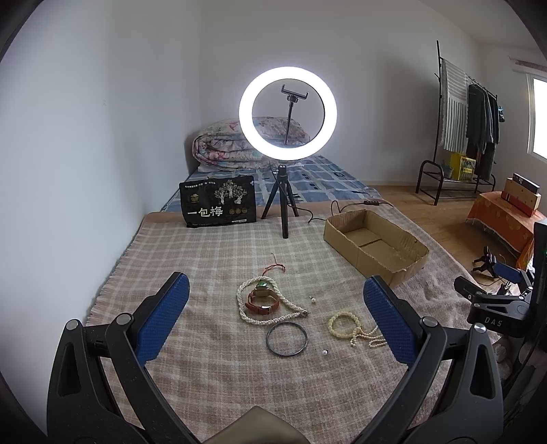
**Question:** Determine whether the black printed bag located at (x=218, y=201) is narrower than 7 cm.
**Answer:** no

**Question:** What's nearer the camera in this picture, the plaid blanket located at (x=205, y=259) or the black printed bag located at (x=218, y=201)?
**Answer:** the plaid blanket

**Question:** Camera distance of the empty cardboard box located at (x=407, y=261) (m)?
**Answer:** approximately 0.458 m

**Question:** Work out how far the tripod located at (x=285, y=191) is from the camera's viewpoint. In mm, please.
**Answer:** approximately 601 mm

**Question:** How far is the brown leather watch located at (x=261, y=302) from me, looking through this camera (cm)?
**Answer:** approximately 38.7 cm

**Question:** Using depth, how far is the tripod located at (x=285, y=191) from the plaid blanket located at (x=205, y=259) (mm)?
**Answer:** approximately 291 mm

